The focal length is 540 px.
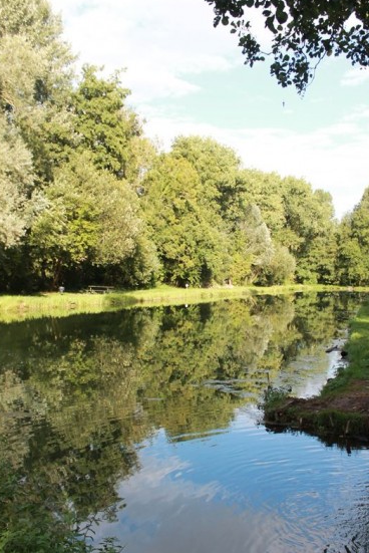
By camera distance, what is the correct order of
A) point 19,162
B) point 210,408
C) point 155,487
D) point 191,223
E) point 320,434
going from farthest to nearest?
point 191,223
point 19,162
point 210,408
point 320,434
point 155,487

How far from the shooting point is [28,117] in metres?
41.9

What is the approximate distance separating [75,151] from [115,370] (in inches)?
1594

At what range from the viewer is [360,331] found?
26295 mm

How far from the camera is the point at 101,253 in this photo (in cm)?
5062

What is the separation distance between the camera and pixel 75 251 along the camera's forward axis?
157 ft

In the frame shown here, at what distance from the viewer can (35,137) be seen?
44.1 meters

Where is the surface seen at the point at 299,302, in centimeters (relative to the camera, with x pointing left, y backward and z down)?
(-1320, -6202, 301)

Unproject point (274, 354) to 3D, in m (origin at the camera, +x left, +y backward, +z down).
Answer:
(-4.16, -24.97, 3.63)

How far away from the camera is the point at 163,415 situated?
15159 millimetres

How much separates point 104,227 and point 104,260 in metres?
3.09

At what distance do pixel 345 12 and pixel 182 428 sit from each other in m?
10.2

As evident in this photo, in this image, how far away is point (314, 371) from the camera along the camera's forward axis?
20442mm

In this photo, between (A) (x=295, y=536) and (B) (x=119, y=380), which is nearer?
(A) (x=295, y=536)

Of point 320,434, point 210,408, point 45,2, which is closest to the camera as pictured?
point 320,434

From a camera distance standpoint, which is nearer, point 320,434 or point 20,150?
point 320,434

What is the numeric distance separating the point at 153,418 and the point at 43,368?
816 cm

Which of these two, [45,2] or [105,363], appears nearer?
[105,363]

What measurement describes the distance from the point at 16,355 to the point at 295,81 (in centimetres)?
1917

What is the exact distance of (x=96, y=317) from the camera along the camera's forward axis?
4050cm

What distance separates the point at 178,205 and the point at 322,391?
53932 mm

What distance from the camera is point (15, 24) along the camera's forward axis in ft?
148

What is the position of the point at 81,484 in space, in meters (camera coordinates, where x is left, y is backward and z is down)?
(1.94, -10.22, 3.92)
